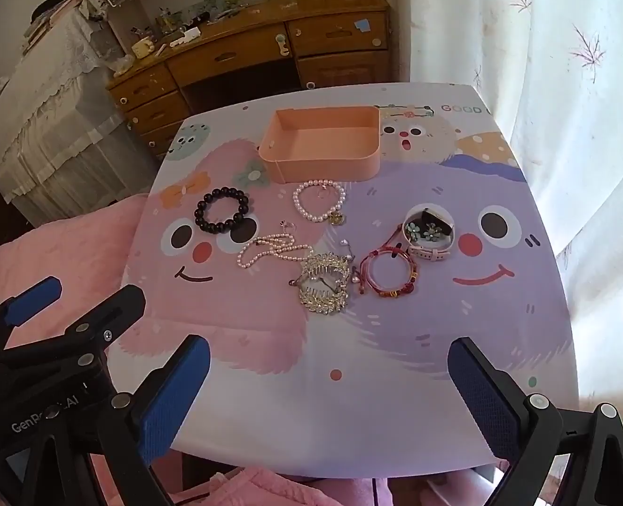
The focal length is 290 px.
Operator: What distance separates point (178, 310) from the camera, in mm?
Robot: 367 mm
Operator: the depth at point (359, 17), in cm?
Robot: 70.3 cm
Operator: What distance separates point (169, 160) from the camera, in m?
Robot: 0.533 m
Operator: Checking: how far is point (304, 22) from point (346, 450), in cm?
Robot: 108.5 cm
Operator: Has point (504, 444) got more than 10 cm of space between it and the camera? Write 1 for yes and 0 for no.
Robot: 0
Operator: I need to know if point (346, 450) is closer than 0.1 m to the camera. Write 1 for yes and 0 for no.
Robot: 0
